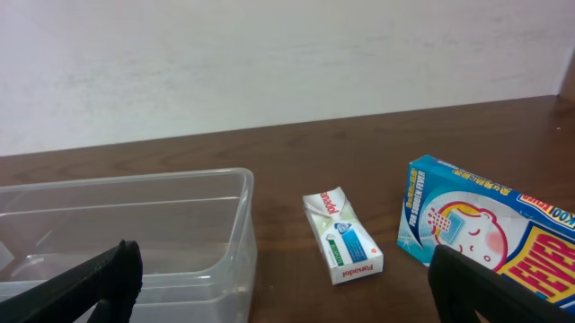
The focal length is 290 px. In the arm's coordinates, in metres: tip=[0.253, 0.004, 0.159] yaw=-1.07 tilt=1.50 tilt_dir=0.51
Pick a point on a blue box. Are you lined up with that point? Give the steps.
Blue box: at (490, 223)
Going straight down, the gripper lands: below the image
Gap right in the image ~ 0.142 m
Gap up in the image ~ 0.103 m
Image right, in the arm's axes = (cos(yaw), sin(yaw)) = (cos(-1.07), sin(-1.07)) = (0.480, -0.877)
Image up, in the arm's axes = (-sin(yaw), cos(yaw)) = (0.877, 0.480)
Move = gap right * image right + gap up * image up = 0.142 * (0.480, -0.877) + 0.103 * (0.877, 0.480) = (0.158, -0.075) m
Target = tip + move = (0.253, 0.004) + (0.158, -0.075) = (0.411, -0.071) m
Distance to move = sqrt(0.158**2 + (-0.075)**2) = 0.175 m
Lined up (within 0.02 m)? 0.175 >= 0.02, so no
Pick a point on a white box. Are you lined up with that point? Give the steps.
White box: at (342, 235)
Going straight down, the gripper lands: below the image
Gap right in the image ~ 0.036 m
Gap up in the image ~ 0.150 m
Image right, in the arm's axes = (cos(yaw), sin(yaw)) = (cos(-1.07), sin(-1.07)) = (0.480, -0.877)
Image up, in the arm's axes = (-sin(yaw), cos(yaw)) = (0.877, 0.480)
Move = gap right * image right + gap up * image up = 0.036 * (0.480, -0.877) + 0.150 * (0.877, 0.480) = (0.149, 0.040) m
Target = tip + move = (0.253, 0.004) + (0.149, 0.040) = (0.402, 0.044) m
Distance to move = sqrt(0.149**2 + 0.040**2) = 0.154 m
Lined up (within 0.02 m)? 0.154 >= 0.02, so no
